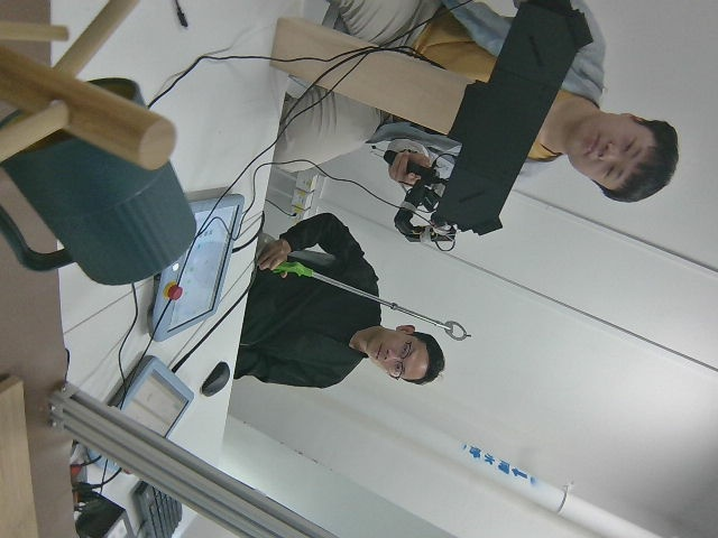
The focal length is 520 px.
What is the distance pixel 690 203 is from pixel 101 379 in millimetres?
2148

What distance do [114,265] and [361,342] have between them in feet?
5.23

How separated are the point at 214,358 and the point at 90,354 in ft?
1.74

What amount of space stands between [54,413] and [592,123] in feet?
3.85

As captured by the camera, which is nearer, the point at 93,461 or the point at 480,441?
the point at 93,461

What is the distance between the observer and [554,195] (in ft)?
7.36

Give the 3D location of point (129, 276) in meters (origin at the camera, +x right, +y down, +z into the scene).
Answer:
(-0.142, 0.003, 0.323)

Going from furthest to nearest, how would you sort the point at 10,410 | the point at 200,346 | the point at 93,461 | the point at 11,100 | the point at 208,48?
the point at 200,346 → the point at 93,461 → the point at 208,48 → the point at 10,410 → the point at 11,100

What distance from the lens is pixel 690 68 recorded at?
74.83 inches

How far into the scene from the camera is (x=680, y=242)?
83.82 inches

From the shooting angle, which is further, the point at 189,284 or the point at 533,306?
the point at 533,306

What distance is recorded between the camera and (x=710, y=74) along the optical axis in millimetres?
1887

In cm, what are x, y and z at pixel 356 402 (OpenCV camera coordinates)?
(-1.8, 67.5, 268.9)

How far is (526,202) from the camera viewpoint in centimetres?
229.9

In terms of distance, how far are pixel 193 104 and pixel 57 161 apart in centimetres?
68.7

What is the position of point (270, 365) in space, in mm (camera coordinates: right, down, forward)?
(-329, 349, 1938)

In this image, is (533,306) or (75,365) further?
(533,306)

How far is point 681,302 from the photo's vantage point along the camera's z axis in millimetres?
2211

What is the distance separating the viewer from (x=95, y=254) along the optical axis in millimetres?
304

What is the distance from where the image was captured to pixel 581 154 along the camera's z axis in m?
1.20

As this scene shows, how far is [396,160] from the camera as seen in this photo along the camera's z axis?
130.6 centimetres

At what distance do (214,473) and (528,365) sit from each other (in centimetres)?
221.5

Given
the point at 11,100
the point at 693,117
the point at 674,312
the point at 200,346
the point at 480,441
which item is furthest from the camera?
the point at 480,441
